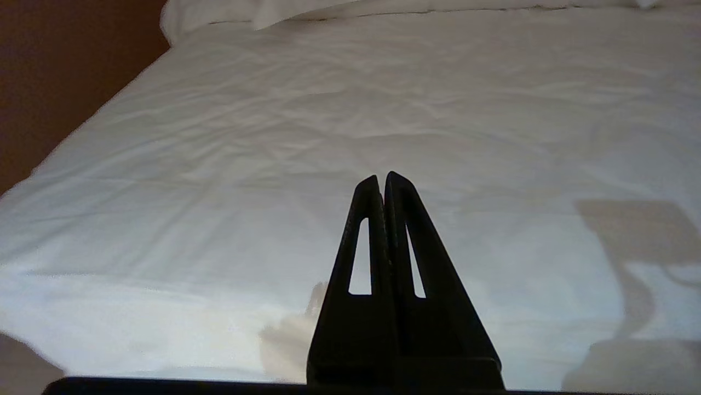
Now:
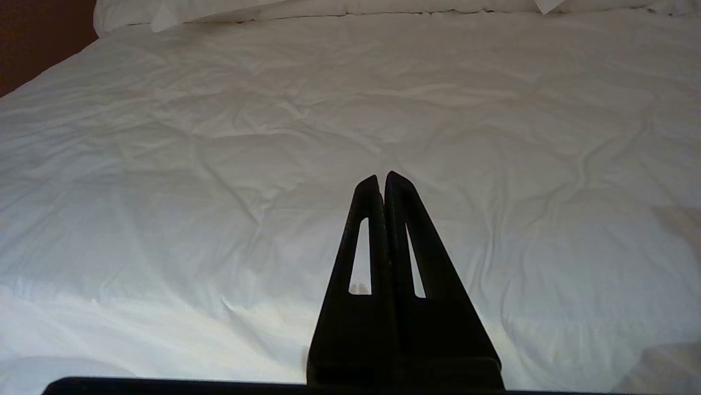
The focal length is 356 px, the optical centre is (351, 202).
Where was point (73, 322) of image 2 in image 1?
[273, 332]
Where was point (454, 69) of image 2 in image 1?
[571, 67]
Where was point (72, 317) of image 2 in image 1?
[273, 328]
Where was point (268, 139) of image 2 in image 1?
[419, 139]
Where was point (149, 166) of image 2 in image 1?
[309, 168]
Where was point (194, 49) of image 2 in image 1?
[290, 47]
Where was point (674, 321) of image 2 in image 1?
out of view
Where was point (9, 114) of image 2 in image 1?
[133, 116]
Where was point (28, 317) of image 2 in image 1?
[223, 327]
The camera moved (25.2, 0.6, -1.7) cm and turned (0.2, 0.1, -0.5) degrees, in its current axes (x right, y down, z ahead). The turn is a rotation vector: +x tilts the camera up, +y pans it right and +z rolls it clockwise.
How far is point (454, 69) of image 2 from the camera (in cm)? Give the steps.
Match in image 1: (571, 67)
Lens distortion: small
Without the rotation = (571, 67) rotated by (-0.2, -0.1, 0.5) degrees = (571, 70)
Disparity in x = 571 - 454 = 117 px
Pixels from centre = 571 - 351 = 220 px
Depth = (focal length × move right - pixels from centre × move ahead) / disparity = (356 × 25.2 - 220 × (-1.7)) / 117 = (8971.2 - (-374)) / 117 = 9345.2 / 117 = 79.9 cm
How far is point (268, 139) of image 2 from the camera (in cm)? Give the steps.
Match in image 1: (419, 139)
Lens distortion: small
Without the rotation = (419, 139) rotated by (-0.2, -0.1, 0.5) degrees = (419, 141)
Disparity in x = 419 - 268 = 151 px
Pixels from centre = 419 - 351 = 68 px
Depth = (focal length × move right - pixels from centre × move ahead) / disparity = (356 × 25.2 - 68 × (-1.7)) / 151 = (8971.2 - (-115.6)) / 151 = 9086.8 / 151 = 60.2 cm
